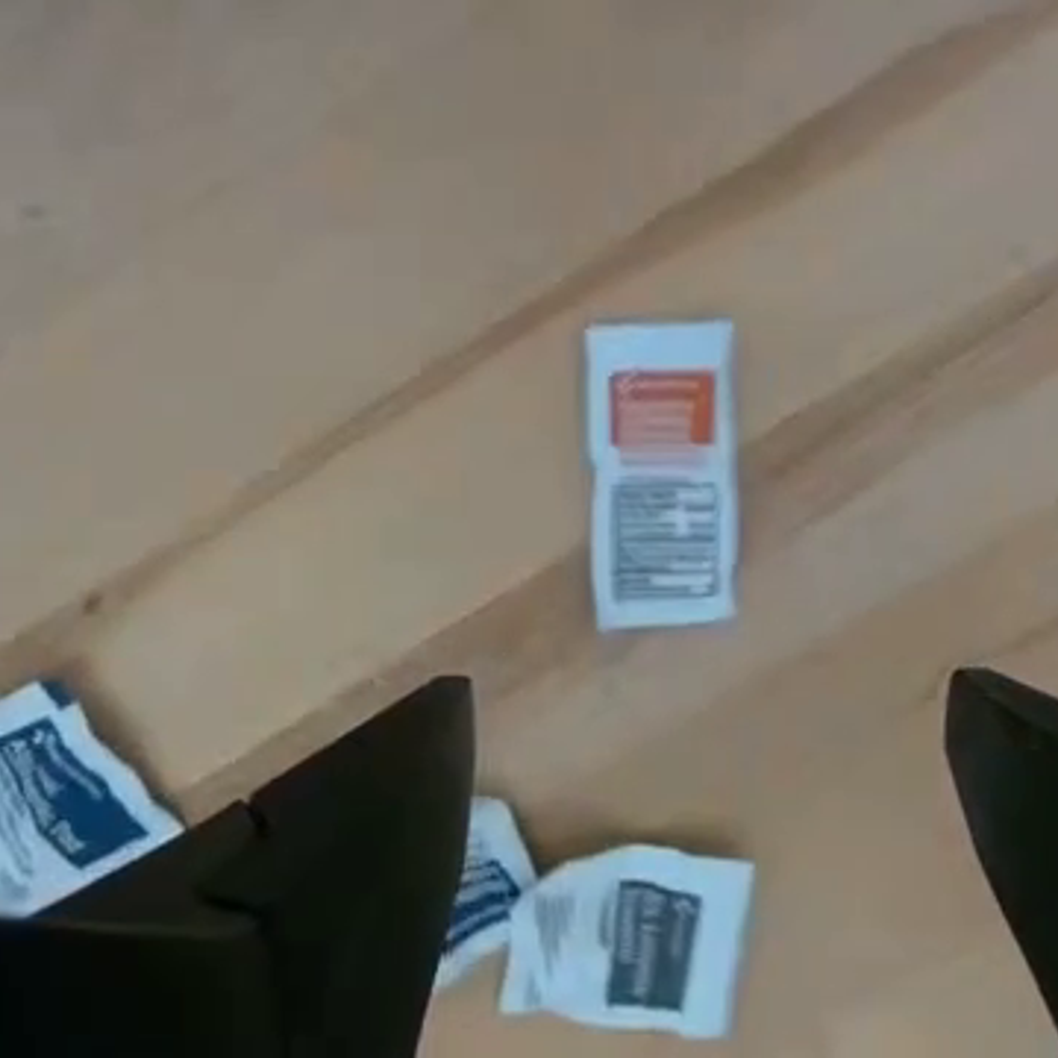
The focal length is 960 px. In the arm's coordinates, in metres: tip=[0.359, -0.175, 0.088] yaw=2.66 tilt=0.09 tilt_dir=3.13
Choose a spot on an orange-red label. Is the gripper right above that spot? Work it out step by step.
Orange-red label: pixel (662, 398)
Going straight down, the gripper lands at: (633, 498)
Offset right in the picture: about 0.005 m
Offset up in the picture: about 0.020 m
Picture right, in the arm's axes = (cos(yaw), sin(yaw)) = (cos(2.66), sin(2.66)) = (-0.886, 0.463)
Picture up, in the arm's axes = (-sin(yaw), cos(yaw)) = (-0.463, -0.886)
Move = offset right * picture right + offset up * picture up = 0.005 * (-0.886, 0.463) + 0.020 * (-0.463, -0.886) = (-0.014, -0.015) m
Target = tip + move = (0.359, -0.175) + (-0.014, -0.015) = (0.345, -0.190) m
Distance to move = sqrt((-0.014)^2 + (-0.015)^2) = 0.021 m
Lined up (within 0.02 m)? 0.021 >= 0.02, so no
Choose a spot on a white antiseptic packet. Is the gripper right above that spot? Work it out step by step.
White antiseptic packet: pixel (36, 806)
Going straight down, the gripper lands at: (633, 498)
Offset right in the picture: about -0.129 m
Offset up in the picture: about -0.065 m
Picture right, in the arm's axes = (cos(yaw), sin(yaw)) = (cos(2.66), sin(2.66)) = (-0.886, 0.463)
Picture up, in the arm's axes = (-sin(yaw), cos(yaw)) = (-0.463, -0.886)
Move = offset right * picture right + offset up * picture up = -0.129 * (-0.886, 0.463) + (-0.065) * (-0.463, -0.886) = (0.144, -0.002) m
Target = tip + move = (0.359, -0.175) + (0.144, -0.002) = (0.503, -0.177) m
Distance to move = sqrt(0.144^2 + (-0.002)^2) = 0.144 m
Lined up (within 0.02 m)? 0.144 >= 0.02, so no
